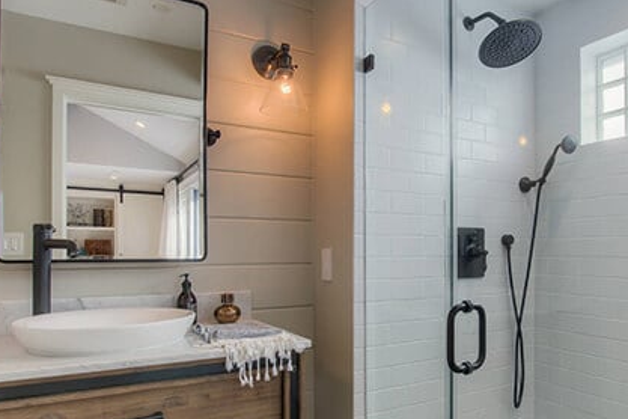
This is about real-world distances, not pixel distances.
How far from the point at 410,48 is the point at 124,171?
1169mm

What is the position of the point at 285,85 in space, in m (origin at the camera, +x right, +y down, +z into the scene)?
(-0.10, -0.50, 1.96)

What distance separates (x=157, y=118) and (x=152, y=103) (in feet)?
0.18

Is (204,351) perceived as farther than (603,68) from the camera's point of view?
No

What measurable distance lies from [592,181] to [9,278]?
2145 mm

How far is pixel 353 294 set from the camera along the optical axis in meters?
1.68

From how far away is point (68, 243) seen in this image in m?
1.53

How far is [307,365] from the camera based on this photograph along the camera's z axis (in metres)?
1.94

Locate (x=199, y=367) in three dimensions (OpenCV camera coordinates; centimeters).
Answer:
(-31, 44, 126)

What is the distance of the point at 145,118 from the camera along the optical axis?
1.79 m

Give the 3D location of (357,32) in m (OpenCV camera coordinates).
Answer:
(0.18, -0.66, 1.80)

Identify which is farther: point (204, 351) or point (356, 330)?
point (356, 330)

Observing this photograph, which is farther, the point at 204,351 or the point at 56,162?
the point at 56,162

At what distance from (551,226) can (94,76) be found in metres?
1.83

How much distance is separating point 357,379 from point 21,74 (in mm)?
1517

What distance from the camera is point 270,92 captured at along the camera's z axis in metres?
1.98

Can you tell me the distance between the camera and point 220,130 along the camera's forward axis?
6.23 ft

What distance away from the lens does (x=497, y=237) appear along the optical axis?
180cm

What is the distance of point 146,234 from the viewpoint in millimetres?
1745

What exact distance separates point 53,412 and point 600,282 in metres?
1.89

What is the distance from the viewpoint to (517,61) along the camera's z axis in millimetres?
1820
